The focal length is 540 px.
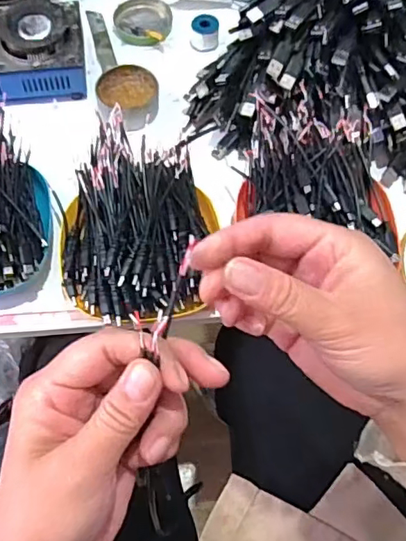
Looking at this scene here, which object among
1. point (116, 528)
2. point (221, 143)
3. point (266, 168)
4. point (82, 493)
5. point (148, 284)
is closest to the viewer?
point (82, 493)

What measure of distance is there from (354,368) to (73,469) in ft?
0.446

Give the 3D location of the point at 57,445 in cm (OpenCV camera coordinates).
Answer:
(-6.4, 7.7, 22.7)

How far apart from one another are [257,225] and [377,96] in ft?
0.951

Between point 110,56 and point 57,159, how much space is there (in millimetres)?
170

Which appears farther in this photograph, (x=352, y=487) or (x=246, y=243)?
(x=352, y=487)

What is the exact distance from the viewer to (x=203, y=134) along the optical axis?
0.554 meters

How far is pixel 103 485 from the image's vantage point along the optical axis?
22.3 centimetres

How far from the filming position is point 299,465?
0.449m

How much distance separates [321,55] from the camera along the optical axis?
512mm

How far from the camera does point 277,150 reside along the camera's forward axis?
1.591ft

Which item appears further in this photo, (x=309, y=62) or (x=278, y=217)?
(x=309, y=62)

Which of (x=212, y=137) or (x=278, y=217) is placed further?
(x=212, y=137)

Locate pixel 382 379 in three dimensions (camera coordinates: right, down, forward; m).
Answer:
(0.083, 0.051, 0.255)

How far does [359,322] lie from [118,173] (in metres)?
0.281

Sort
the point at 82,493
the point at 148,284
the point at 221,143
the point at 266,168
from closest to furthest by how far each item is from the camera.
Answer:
the point at 82,493, the point at 148,284, the point at 266,168, the point at 221,143

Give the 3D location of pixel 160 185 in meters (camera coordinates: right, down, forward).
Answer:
(-0.038, -0.073, 0.470)

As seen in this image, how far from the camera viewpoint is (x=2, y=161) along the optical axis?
0.486m

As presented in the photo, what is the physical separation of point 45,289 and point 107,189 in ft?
0.345

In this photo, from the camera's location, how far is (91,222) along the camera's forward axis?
17.64 inches

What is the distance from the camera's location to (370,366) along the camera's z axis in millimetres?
254

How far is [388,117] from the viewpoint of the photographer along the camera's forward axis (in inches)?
20.34

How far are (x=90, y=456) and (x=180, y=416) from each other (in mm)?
48
